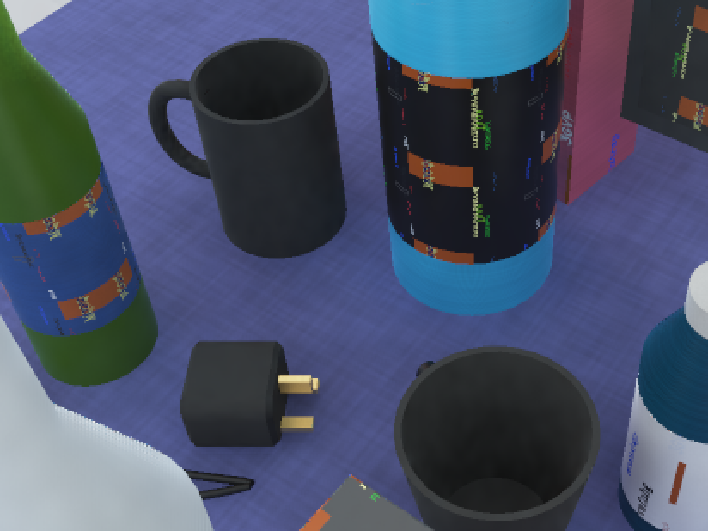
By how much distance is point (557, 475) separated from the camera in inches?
18.08

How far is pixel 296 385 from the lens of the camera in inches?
19.98

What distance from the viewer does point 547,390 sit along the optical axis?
0.44m

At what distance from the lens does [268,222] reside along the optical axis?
580 mm

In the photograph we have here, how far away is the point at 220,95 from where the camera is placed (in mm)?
587

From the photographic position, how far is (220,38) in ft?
2.44

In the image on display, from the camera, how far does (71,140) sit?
1.509 feet

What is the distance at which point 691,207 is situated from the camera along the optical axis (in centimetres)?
59.9

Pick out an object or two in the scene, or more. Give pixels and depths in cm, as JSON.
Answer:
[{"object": "bottle", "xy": [26, 167], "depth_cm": 45.0}, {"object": "charger", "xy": [241, 394], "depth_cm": 49.6}, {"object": "mug", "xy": [268, 158], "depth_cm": 54.6}, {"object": "cup", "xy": [497, 457], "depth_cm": 48.2}]
